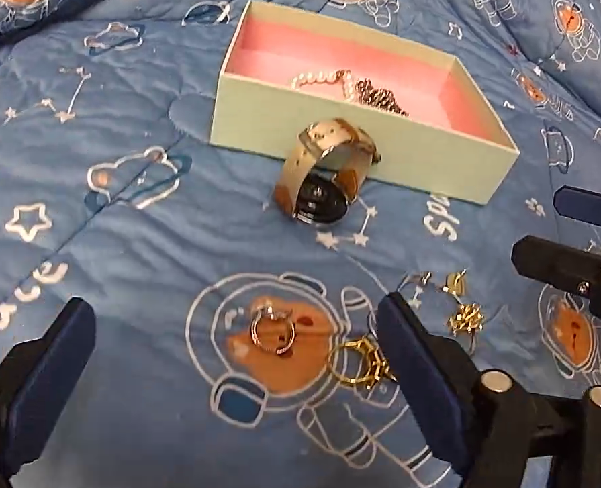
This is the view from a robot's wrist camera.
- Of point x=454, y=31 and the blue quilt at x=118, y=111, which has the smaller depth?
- the blue quilt at x=118, y=111
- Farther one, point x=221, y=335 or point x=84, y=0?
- point x=84, y=0
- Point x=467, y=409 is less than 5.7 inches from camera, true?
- yes
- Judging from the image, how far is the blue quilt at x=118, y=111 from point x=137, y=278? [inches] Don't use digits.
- five inches
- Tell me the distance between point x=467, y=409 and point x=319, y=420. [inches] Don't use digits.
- four inches
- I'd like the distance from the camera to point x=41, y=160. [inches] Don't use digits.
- seven inches
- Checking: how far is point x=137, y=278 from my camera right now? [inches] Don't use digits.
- seven inches
